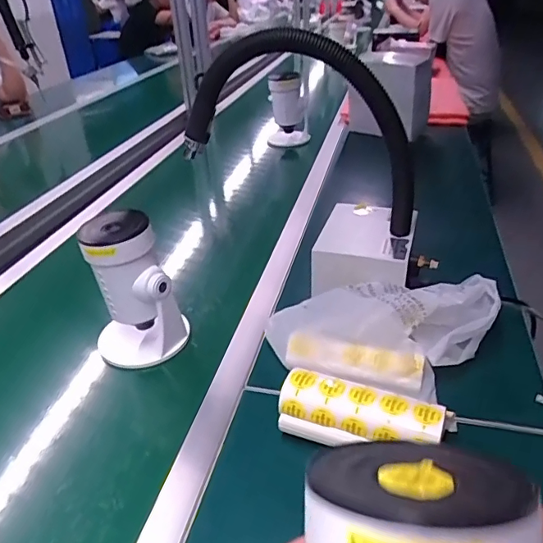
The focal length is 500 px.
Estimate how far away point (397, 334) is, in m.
0.568
